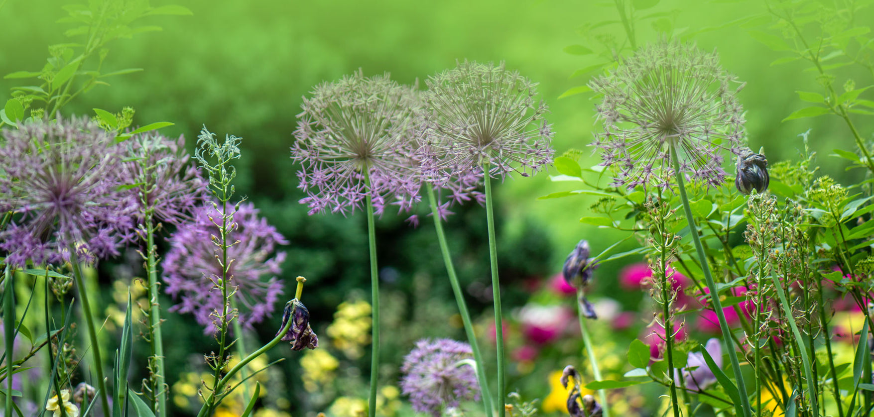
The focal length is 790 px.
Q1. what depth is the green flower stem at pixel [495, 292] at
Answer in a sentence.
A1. The distance between the lens and the green flower stem at pixel [495, 292] is 67.9 cm.

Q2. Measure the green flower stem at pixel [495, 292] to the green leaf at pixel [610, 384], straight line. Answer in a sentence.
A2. The distance separating the green flower stem at pixel [495, 292] and the green leaf at pixel [610, 384] is roughly 16.2 cm.

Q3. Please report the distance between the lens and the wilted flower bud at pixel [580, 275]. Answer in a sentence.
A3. The z-distance from the camera to the wilted flower bud at pixel [580, 275] is 93.8 cm.

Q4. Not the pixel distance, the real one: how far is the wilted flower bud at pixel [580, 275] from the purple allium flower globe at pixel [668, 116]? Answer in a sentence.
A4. The segment joining the wilted flower bud at pixel [580, 275] and the purple allium flower globe at pixel [668, 116] has a length of 31.1 cm.

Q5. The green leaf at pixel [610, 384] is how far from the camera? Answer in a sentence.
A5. Seen from the camera, the green leaf at pixel [610, 384] lies at a depth of 74.6 cm.

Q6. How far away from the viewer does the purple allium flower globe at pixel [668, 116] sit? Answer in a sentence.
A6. From the lens, the purple allium flower globe at pixel [668, 116] is about 67.0 cm away.

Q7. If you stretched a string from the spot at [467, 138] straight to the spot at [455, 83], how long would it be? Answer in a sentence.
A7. The spot at [467, 138] and the spot at [455, 83] sit about 5.5 cm from each other.

